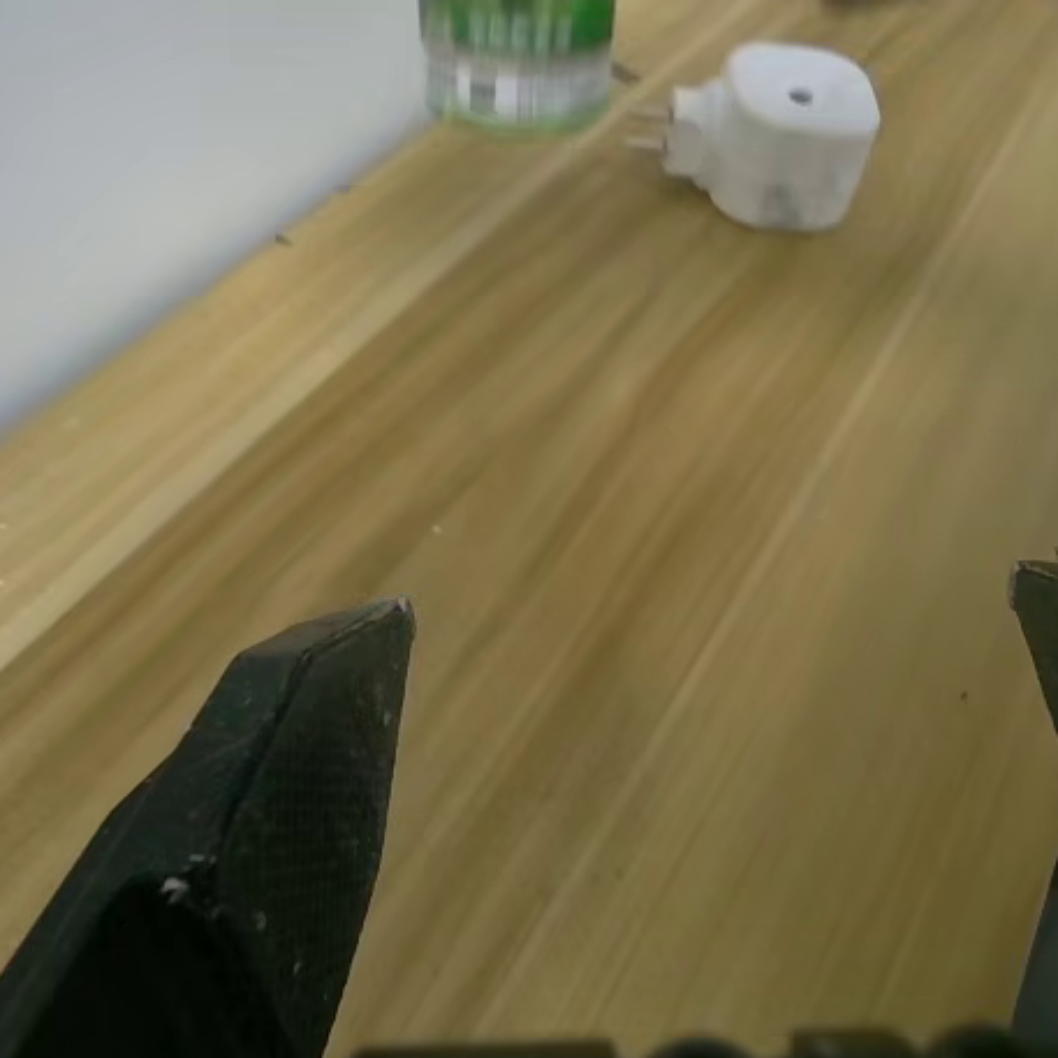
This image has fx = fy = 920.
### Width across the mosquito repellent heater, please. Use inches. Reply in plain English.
3 in wide.

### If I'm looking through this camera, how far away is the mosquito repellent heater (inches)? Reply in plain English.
Close to 13 in.

